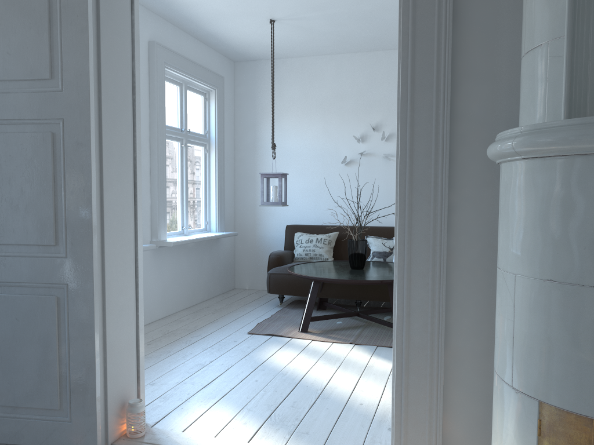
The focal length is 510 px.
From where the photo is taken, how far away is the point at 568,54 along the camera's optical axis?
1292 millimetres

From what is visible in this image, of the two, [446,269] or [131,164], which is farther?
[131,164]

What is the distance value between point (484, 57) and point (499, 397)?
114 centimetres

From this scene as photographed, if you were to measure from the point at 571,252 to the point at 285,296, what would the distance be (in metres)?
4.87

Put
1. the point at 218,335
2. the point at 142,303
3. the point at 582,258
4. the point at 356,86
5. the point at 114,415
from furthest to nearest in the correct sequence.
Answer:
the point at 356,86 > the point at 218,335 > the point at 142,303 > the point at 114,415 > the point at 582,258

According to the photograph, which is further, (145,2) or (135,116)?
(145,2)

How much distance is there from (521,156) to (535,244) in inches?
9.2

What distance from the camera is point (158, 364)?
3.53 metres

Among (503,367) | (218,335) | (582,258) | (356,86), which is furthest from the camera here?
(356,86)

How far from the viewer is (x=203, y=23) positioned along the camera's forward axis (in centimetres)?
492

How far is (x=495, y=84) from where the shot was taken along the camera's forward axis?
5.90 ft

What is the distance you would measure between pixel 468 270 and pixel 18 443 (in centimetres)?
212

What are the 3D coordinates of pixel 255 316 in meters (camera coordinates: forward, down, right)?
(5.00, 0.82, -0.40)

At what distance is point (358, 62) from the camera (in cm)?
587

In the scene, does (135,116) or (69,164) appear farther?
(135,116)

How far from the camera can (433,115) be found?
181cm

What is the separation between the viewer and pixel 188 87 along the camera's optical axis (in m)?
5.38

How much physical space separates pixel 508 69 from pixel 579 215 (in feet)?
2.51

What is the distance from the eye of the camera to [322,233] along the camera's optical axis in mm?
5860

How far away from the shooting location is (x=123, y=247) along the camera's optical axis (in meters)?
2.43

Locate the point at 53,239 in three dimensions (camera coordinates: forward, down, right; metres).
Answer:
(2.25, 0.03, -1.07)

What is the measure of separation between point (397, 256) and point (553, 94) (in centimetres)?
79

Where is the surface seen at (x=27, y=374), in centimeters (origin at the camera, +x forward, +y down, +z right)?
(231, 64, -121)
